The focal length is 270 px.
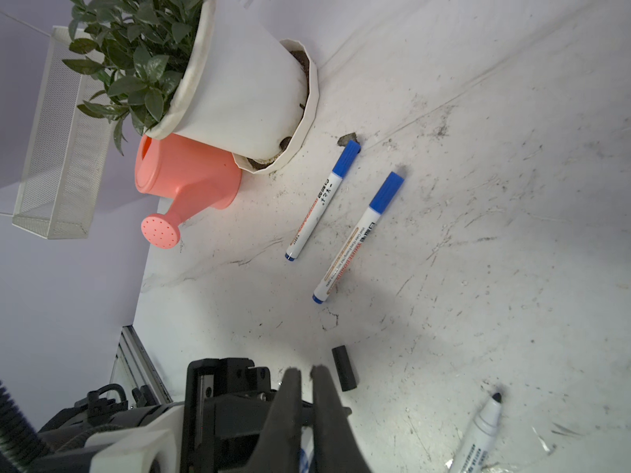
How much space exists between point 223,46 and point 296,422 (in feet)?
0.854

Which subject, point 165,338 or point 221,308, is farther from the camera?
point 165,338

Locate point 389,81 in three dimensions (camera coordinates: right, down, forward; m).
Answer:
(0.070, -0.137, 0.253)

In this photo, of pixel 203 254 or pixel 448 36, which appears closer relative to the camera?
pixel 448 36

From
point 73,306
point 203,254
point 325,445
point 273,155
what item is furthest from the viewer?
point 73,306

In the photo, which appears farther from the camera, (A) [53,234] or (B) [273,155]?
(A) [53,234]

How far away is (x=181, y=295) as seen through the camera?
48.4cm

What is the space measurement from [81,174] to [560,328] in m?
0.623

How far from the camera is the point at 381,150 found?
0.822 ft

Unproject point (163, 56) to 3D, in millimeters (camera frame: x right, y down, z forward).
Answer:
(-113, -124, 188)

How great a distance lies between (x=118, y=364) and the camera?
0.655 meters

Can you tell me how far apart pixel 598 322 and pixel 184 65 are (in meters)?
0.327

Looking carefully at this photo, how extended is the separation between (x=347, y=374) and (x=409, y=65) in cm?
26.5

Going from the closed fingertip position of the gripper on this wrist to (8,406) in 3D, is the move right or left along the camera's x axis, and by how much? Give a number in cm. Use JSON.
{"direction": "left", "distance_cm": 12.3}

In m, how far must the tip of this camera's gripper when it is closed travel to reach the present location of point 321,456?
0.033

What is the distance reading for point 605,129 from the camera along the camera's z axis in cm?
16.0

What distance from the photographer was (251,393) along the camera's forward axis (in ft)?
0.667

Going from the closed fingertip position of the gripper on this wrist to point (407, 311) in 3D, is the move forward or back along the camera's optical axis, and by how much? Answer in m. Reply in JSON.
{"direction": "forward", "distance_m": 0.125}

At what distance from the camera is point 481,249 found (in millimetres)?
193

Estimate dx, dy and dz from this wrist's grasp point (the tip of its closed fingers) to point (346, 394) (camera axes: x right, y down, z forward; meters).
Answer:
(0.031, 0.086, 0.152)

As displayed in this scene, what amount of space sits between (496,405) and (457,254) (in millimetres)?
91

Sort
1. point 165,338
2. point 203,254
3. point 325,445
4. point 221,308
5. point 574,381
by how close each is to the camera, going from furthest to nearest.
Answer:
1. point 165,338
2. point 203,254
3. point 221,308
4. point 574,381
5. point 325,445

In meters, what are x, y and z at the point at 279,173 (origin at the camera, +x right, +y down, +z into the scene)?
(-0.048, -0.077, 0.342)

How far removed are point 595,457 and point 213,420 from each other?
21.2cm

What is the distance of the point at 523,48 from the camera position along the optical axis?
0.189 metres

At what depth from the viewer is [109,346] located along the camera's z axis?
656mm

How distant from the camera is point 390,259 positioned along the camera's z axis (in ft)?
0.771
